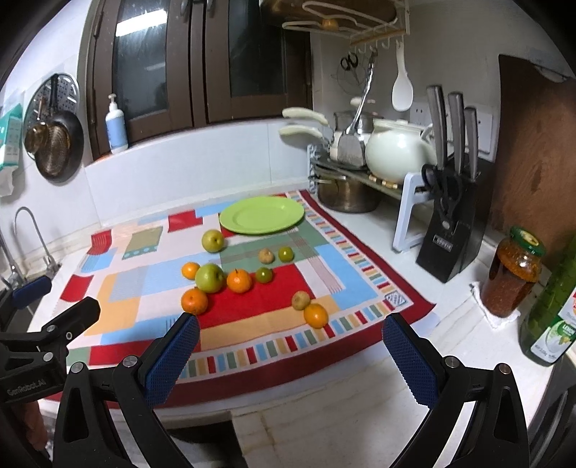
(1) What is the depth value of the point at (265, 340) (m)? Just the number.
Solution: 0.273
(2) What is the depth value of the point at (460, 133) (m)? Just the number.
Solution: 0.212
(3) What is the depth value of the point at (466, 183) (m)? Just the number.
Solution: 0.246
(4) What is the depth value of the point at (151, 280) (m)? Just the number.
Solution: 0.374
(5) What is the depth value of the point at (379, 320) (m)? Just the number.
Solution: 0.292
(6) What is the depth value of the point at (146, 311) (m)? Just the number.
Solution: 0.307
